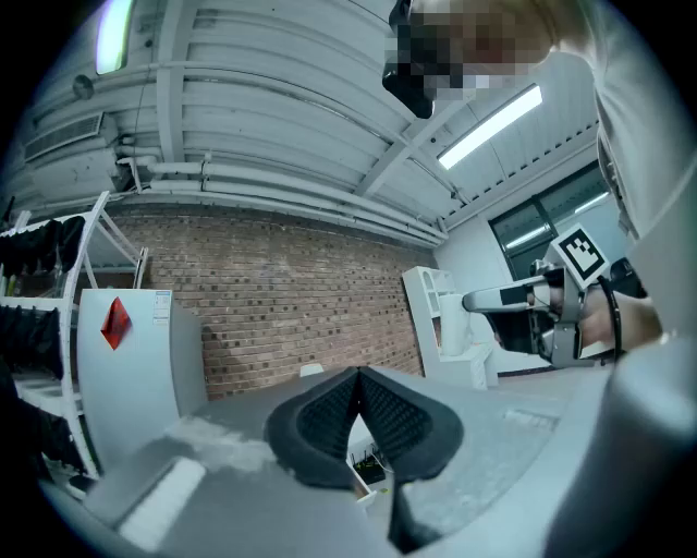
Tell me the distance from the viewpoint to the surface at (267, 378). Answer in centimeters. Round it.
Roughly 102 cm.
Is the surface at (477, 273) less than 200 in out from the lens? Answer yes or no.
Yes.
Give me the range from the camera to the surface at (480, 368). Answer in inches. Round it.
Roughly 56 in.
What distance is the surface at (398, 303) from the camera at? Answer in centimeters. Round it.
Roughly 191 cm.
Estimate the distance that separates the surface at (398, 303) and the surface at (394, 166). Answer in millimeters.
Roughly 1465 mm.
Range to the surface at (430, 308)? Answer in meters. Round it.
Roughly 1.76 m.
